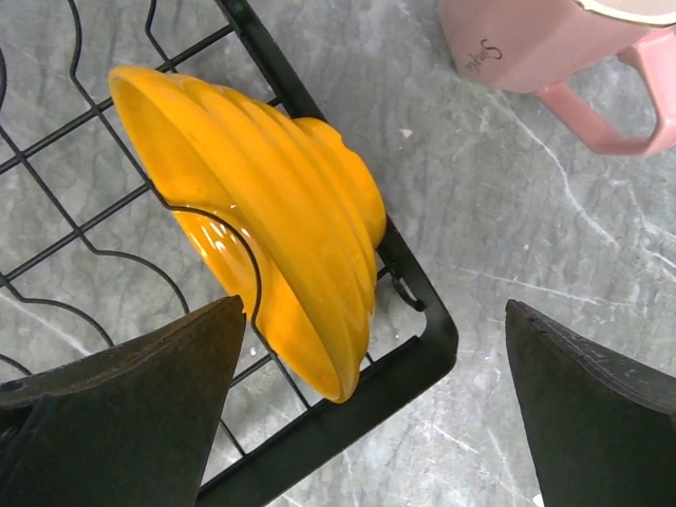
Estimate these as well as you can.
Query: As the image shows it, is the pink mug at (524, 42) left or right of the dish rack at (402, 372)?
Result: right
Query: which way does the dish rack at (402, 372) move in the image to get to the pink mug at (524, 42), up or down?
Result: up
